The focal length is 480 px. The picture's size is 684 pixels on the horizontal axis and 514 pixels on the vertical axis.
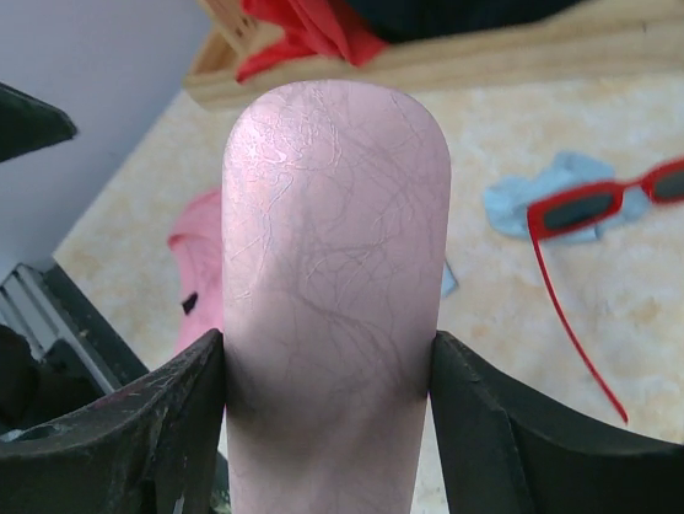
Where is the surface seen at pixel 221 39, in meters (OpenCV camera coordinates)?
(-0.166, -0.299, 0.675)

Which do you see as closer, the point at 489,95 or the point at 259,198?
the point at 259,198

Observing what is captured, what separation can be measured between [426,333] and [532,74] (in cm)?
38.8

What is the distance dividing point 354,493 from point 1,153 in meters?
0.24

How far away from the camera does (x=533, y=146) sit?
1.369 feet

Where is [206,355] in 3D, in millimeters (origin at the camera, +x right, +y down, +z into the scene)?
(-33, 24, 118)

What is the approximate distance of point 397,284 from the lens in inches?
4.85

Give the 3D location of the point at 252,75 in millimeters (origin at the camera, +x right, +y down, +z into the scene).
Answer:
(-104, -210, 566)

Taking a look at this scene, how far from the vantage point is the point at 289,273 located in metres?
0.12

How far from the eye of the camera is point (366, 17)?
17.30 inches

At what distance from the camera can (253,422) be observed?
131 mm

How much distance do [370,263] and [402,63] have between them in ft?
1.34

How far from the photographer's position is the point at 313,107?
11.5cm

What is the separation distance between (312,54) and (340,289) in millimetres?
490

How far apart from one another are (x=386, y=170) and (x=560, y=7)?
1.463ft

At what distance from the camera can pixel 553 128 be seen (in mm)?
417

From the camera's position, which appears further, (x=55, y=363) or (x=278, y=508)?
(x=55, y=363)

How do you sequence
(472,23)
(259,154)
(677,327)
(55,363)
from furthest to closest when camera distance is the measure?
(55,363), (472,23), (677,327), (259,154)

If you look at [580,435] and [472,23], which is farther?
[472,23]

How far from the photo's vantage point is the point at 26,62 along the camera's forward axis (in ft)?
2.07

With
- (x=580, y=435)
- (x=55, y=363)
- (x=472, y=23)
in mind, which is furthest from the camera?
(x=55, y=363)

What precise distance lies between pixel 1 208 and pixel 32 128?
0.54 metres

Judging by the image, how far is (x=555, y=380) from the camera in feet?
1.07
